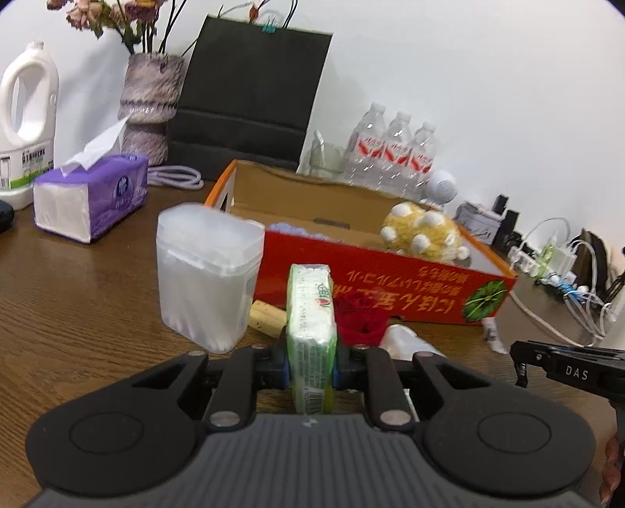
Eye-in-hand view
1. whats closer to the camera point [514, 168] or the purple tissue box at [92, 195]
purple tissue box at [92, 195]
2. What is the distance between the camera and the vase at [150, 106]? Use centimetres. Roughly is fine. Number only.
43
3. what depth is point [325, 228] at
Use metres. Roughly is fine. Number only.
0.42
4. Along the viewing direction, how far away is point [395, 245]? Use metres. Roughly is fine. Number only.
0.33
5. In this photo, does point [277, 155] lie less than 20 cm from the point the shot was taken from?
no
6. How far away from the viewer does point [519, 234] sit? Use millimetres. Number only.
690
